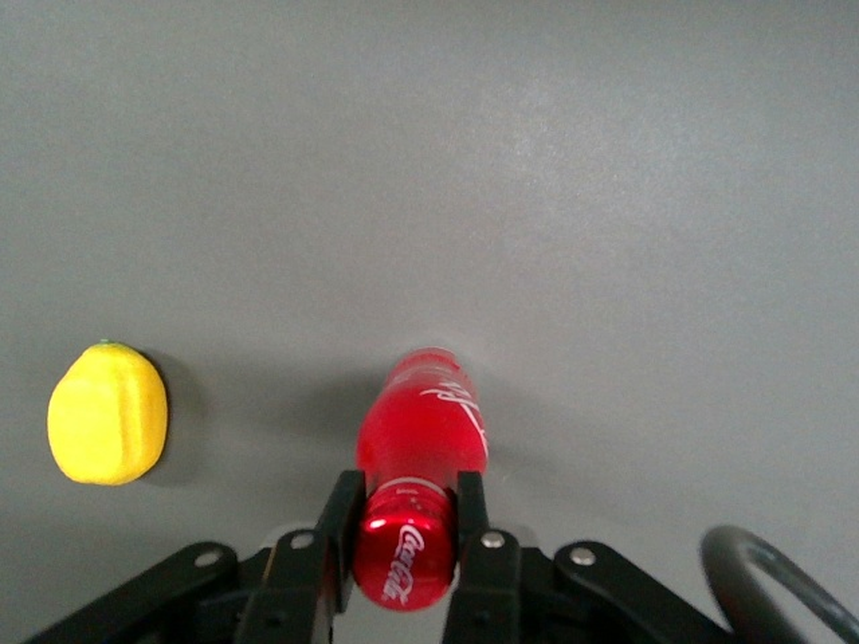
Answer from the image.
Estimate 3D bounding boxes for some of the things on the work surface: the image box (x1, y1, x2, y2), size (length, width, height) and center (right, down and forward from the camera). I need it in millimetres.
yellow lemon: [47, 341, 168, 484]; [73, 49, 41]; [-174, 48, 288] mm

